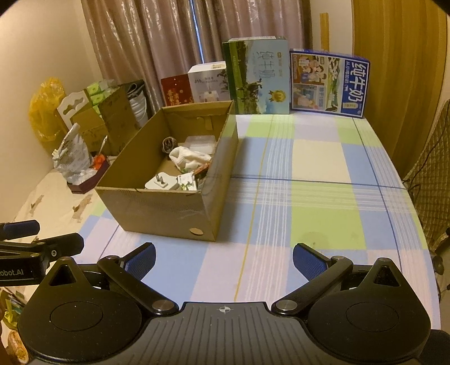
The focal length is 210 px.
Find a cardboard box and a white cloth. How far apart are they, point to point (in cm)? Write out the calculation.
Cardboard box: at (172, 213), depth ≈ 33.3 cm
White cloth: at (188, 160), depth ≈ 50.0 cm
Difference in the image plane ≈ 11.3 cm
Depth difference = 50.0 - 33.3 = 16.7 cm
Distance = sqrt(difference in the image plane^2 + depth difference^2) = sqrt(11.3^2 + 16.7^2) = 20.2 cm
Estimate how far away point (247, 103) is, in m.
0.683
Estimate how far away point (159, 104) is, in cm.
167.0
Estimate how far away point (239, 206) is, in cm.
43.4
